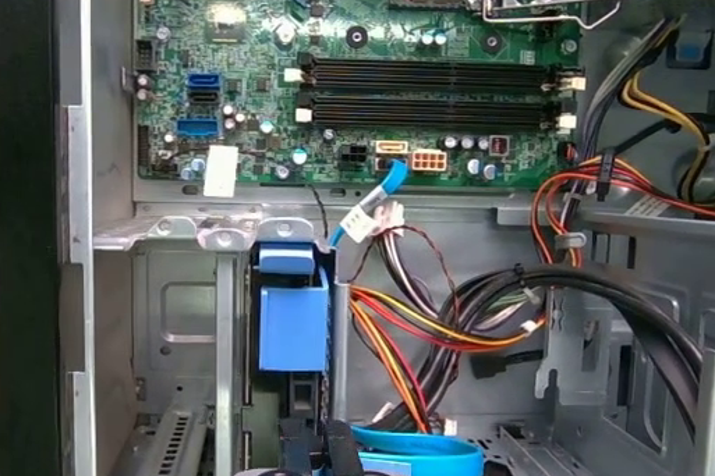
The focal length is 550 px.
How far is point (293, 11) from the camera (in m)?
0.297
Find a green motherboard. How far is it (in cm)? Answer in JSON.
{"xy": [310, 35], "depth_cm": 29.8}
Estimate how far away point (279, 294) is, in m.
0.169
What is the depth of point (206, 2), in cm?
29.4
